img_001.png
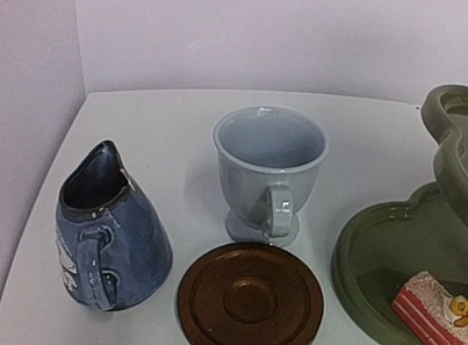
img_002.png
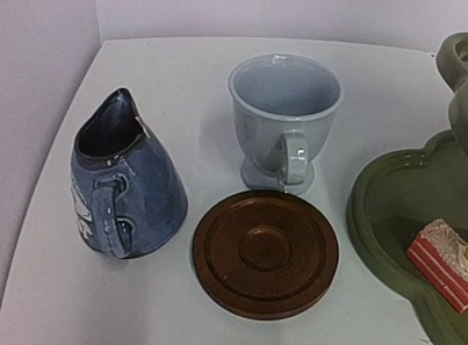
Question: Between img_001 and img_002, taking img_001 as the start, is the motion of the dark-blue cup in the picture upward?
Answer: Yes

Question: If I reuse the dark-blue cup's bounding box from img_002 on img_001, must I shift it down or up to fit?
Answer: Down

